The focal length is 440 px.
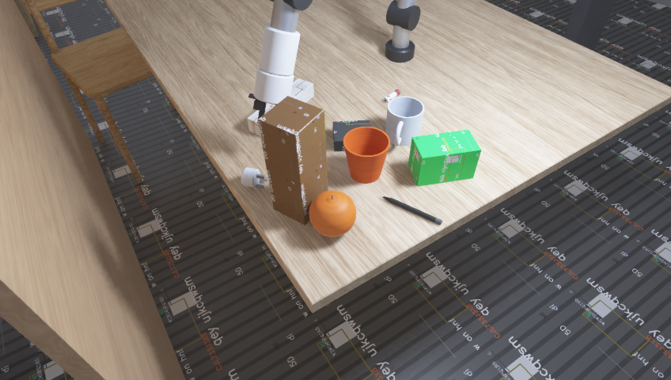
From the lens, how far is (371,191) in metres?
0.86

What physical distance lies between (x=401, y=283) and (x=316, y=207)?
2.851ft

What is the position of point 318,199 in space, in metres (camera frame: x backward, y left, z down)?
(-0.751, 0.029, 0.016)

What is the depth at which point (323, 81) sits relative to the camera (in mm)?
1131

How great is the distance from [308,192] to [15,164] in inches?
16.42

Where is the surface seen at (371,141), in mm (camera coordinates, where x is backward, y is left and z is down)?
(-879, -72, -98)

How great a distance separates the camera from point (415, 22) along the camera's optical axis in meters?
1.13

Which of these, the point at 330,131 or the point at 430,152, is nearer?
the point at 430,152

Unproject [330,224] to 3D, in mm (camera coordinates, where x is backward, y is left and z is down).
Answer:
(-732, 9, 58)

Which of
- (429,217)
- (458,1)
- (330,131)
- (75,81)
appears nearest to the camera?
(429,217)

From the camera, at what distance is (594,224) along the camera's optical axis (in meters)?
1.68

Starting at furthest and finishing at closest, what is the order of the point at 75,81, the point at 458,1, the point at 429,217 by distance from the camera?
the point at 75,81 → the point at 458,1 → the point at 429,217

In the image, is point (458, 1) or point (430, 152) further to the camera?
point (458, 1)

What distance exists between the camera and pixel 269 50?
78.2 centimetres

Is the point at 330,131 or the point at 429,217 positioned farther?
the point at 330,131

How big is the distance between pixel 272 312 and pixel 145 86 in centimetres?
159.7

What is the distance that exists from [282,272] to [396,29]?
89.4 cm

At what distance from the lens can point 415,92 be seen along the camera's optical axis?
3.583 ft

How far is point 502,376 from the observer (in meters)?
1.29

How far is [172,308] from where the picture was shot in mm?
1465

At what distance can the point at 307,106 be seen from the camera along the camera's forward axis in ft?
2.29

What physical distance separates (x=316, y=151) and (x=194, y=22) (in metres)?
0.90

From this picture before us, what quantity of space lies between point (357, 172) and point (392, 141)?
149 mm
